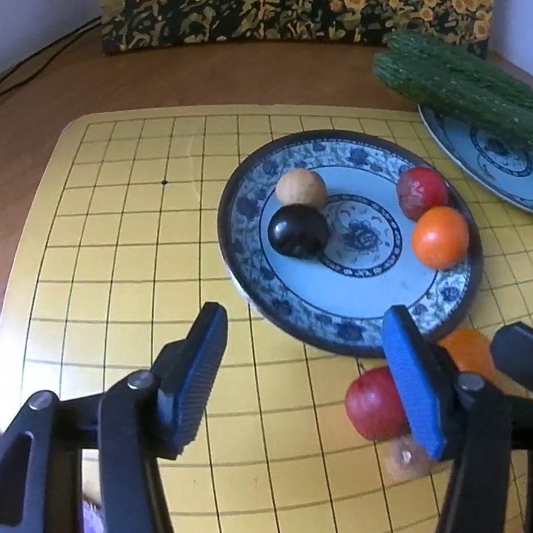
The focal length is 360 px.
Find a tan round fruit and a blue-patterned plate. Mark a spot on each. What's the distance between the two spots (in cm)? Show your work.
Tan round fruit: pixel (299, 187), depth ~ 18.1 cm
Blue-patterned plate: pixel (332, 301), depth ~ 16.8 cm
Difference in the image plane ~ 5.8 cm
Depth difference = 18.1 - 16.8 = 1.3 cm
Distance = sqrt(difference in the image plane**2 + depth difference**2) = sqrt(5.8**2 + 1.3**2) = 5.9 cm
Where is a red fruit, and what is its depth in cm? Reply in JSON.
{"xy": [421, 187], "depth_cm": 18.8}
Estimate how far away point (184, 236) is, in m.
0.183
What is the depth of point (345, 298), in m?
0.170
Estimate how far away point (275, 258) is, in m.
0.177
